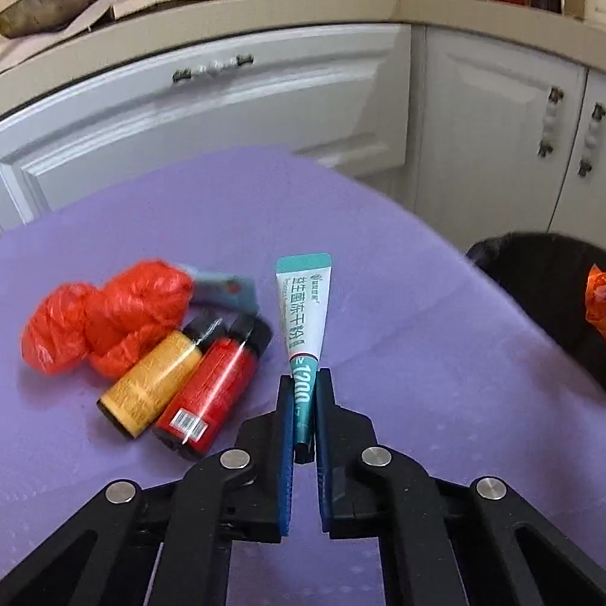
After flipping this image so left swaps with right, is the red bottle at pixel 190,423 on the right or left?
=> right
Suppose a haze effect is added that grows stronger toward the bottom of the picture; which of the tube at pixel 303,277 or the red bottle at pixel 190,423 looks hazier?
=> the red bottle
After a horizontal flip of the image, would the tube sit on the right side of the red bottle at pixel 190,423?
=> no
